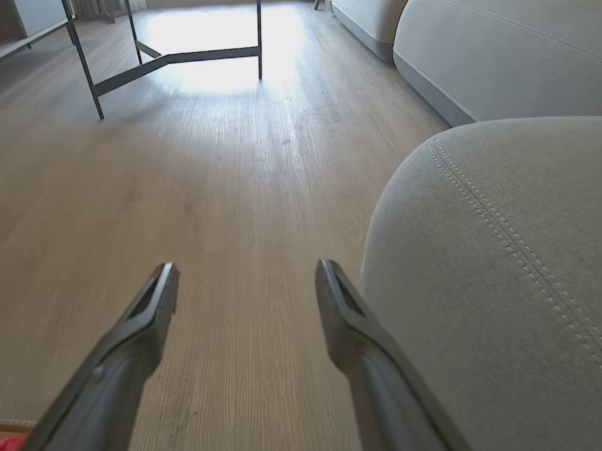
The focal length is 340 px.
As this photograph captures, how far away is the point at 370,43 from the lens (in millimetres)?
1540

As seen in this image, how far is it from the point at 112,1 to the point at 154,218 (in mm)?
2803

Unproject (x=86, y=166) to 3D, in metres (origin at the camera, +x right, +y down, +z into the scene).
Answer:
(-0.622, -0.173, 0.910)

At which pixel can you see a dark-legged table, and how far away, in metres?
[207,56], 1.336 metres

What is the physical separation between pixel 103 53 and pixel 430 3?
5.518 feet

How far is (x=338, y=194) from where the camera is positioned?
841 mm

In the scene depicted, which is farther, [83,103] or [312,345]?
[83,103]

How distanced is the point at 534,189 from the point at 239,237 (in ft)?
1.770

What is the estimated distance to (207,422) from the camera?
45.4cm

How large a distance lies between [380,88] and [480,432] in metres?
1.270

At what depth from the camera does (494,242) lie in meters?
0.268

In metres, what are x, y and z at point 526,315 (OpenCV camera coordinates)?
(0.136, 0.055, 0.232)

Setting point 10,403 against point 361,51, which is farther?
point 361,51

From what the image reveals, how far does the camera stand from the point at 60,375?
478 mm

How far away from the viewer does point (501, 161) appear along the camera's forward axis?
31.0 centimetres

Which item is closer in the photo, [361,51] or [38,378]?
[38,378]

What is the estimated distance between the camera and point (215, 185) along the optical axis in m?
0.856

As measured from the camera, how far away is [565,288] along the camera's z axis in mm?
223

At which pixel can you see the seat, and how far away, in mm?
(550,258), 238 mm
